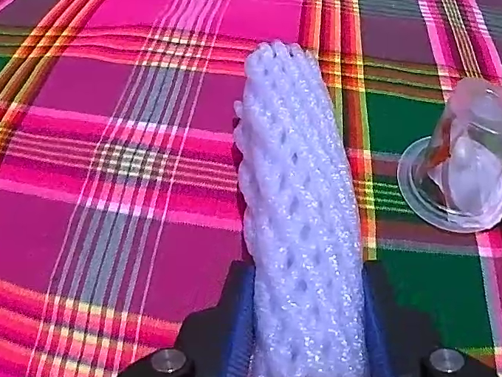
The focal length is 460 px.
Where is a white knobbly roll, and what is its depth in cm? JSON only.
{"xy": [300, 219], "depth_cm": 10.5}
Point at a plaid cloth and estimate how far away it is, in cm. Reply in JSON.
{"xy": [21, 199], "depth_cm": 13.5}
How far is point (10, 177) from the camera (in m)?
0.14
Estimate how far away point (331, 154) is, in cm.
12.4
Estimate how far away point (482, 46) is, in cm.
22.5
